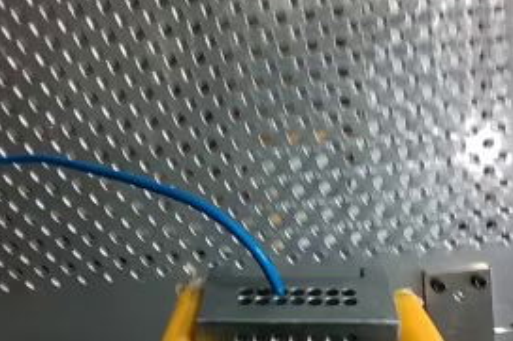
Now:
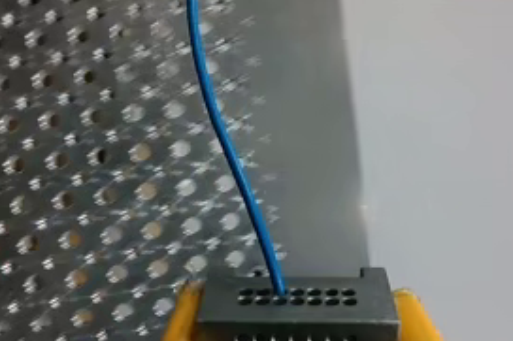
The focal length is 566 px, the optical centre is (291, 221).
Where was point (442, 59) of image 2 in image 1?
out of view
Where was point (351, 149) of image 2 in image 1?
out of view
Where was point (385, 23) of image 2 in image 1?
out of view
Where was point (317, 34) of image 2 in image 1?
out of view
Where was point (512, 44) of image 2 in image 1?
out of view
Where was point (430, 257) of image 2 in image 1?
out of view
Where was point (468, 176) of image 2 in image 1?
out of view
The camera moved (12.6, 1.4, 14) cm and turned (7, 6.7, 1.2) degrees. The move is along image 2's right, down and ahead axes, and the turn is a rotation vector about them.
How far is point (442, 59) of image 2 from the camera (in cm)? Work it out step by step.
Same point in image 1: out of view, so can't triangulate
Estimated depth ≈ 30.1 cm
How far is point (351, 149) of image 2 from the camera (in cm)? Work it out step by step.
Same point in image 1: out of view, so can't triangulate
Estimated depth ≈ 29.8 cm
